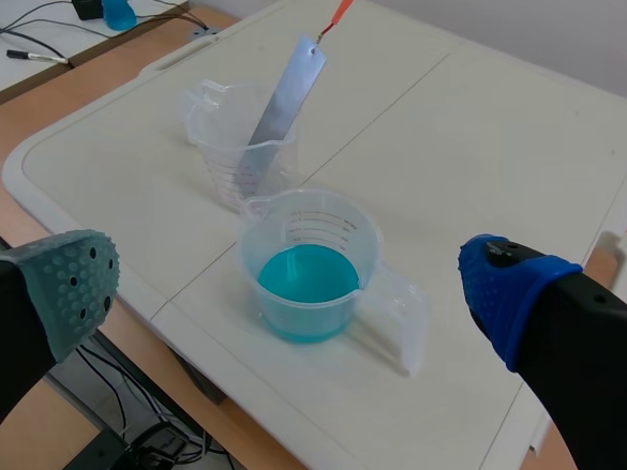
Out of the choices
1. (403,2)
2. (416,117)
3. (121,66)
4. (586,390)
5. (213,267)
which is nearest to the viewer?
(586,390)

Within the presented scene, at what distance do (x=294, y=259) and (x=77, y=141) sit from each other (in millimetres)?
292

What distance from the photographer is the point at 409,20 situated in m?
0.610

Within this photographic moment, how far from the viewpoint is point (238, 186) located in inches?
14.28

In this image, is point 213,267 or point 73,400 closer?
point 213,267

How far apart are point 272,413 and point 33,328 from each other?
232mm

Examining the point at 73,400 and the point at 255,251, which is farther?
the point at 73,400

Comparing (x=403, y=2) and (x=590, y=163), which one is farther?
(x=403, y=2)

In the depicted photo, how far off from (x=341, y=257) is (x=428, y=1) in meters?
0.600

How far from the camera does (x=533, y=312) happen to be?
0.282 ft

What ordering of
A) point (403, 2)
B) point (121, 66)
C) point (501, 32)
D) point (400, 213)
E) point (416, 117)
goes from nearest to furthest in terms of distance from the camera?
point (400, 213)
point (416, 117)
point (501, 32)
point (403, 2)
point (121, 66)

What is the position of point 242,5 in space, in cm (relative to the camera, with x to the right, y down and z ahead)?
(-17.0, -55.3, 101.5)

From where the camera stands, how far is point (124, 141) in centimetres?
45.7

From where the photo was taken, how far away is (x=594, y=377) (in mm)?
70

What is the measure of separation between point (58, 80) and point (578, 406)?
1.066 meters

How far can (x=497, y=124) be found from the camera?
476mm

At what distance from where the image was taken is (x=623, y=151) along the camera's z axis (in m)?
0.449

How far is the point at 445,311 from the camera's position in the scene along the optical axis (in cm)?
33.9

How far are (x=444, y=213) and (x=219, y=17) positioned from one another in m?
0.910

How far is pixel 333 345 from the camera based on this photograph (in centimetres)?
32.1

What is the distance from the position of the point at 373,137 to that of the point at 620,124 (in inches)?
11.59

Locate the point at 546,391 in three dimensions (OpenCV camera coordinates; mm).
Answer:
(47, 32, 82)

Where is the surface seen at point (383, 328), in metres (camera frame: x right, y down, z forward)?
(0.055, 0.074, 0.329)
